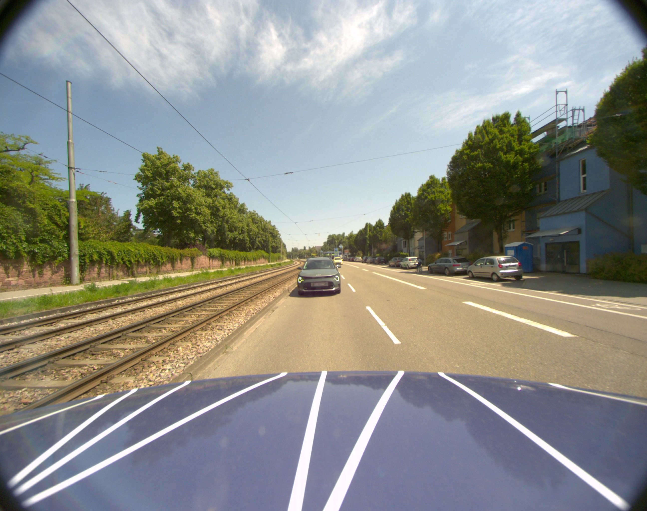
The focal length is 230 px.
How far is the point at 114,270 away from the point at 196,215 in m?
13.4

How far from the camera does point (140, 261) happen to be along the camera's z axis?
1806 centimetres

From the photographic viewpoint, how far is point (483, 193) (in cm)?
1874

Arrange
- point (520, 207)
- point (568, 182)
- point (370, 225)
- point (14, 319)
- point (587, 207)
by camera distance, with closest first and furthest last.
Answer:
1. point (14, 319)
2. point (587, 207)
3. point (568, 182)
4. point (520, 207)
5. point (370, 225)

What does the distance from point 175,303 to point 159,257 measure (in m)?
14.3

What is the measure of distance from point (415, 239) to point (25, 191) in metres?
46.6

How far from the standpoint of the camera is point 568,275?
47.5ft

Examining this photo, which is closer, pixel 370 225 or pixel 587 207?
pixel 587 207

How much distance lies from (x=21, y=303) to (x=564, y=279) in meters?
25.7

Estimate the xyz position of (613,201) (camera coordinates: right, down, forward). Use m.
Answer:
(17.14, -3.36, 13.48)

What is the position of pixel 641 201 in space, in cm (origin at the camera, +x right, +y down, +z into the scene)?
(1799, -320, 1291)

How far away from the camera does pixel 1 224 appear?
10.2 metres

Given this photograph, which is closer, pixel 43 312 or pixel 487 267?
pixel 43 312

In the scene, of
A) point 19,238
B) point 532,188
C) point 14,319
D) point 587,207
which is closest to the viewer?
point 14,319

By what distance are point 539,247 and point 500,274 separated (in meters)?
10.3

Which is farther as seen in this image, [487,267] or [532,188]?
[532,188]

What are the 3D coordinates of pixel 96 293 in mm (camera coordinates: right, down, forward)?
(-9603, 1489, 9552)

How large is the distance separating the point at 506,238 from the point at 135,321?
1025 inches

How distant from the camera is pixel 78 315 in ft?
24.7

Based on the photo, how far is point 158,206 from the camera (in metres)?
26.9

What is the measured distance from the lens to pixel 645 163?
1046 centimetres

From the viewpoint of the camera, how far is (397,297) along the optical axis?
893 centimetres

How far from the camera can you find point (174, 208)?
27190 millimetres
